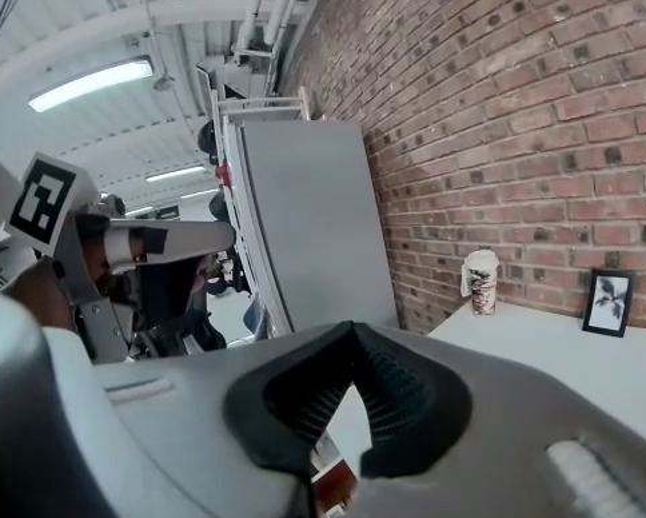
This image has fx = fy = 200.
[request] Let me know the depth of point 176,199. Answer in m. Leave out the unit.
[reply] 4.428
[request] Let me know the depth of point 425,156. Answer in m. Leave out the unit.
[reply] 0.582
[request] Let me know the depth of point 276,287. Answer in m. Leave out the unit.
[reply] 0.705
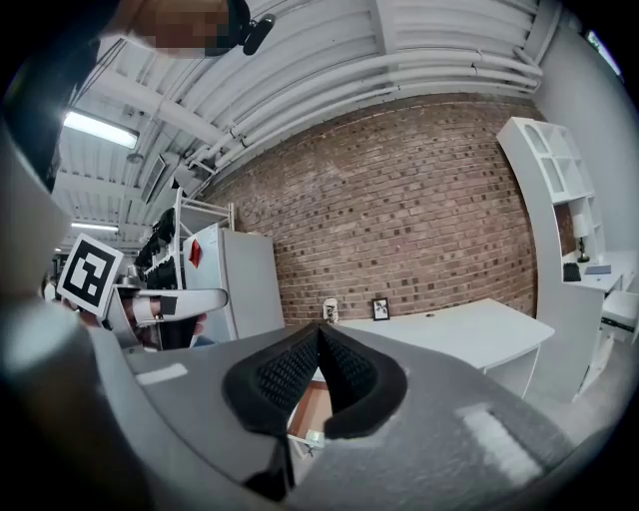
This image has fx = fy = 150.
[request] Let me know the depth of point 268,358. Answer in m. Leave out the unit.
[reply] 0.058
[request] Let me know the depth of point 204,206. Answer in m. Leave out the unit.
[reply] 1.236
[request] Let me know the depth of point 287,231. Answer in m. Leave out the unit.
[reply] 1.282
